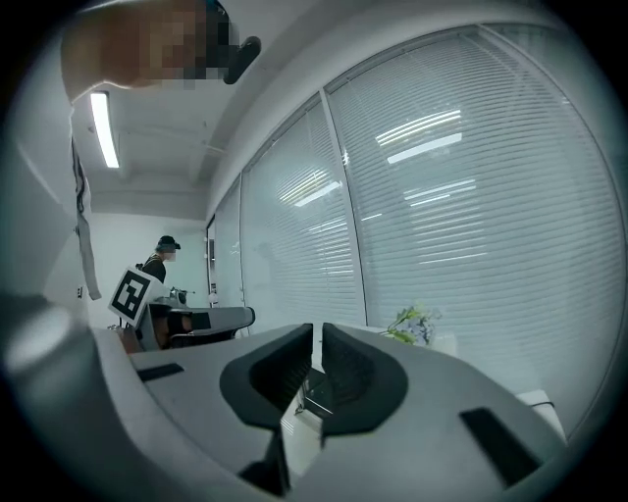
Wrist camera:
1. I'd like the distance from the camera to the surface at (270, 211). (Unit: centimeters) No need to be exact.
100cm
2. Which of the two, the surface at (253, 128) or the surface at (440, 251), is further from the camera?
The surface at (253, 128)
3. If you stretched a string from the surface at (440, 251) straight to the surface at (325, 316), how long would it be? (Unit: centimeters) No need to be exact.
53cm
4. how far apart the surface at (270, 211) and the surface at (253, 128)
(Unit: centimeters) No need to be exact.
126cm
5. Report the depth value at the surface at (325, 316). (Unit: centimeters) No need to be exact.
65cm
6. Of the two, the surface at (292, 320) and the surface at (440, 325), which is closest to the camera?
The surface at (440, 325)
7. Estimate depth: the surface at (322, 385). (Unit: centimeters) No need to be exact.
41cm
